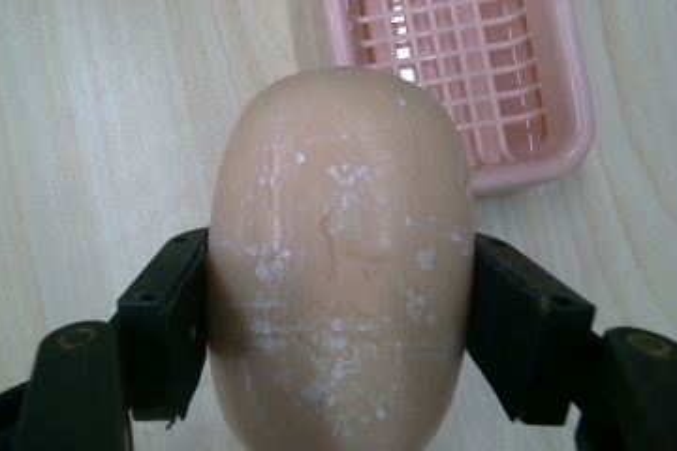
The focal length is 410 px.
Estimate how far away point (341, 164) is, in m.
0.068
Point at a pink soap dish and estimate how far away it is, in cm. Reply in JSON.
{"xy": [488, 51], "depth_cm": 15.6}
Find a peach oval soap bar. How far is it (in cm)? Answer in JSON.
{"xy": [341, 258], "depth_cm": 6.8}
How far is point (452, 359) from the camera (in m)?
0.075
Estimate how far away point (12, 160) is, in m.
0.181
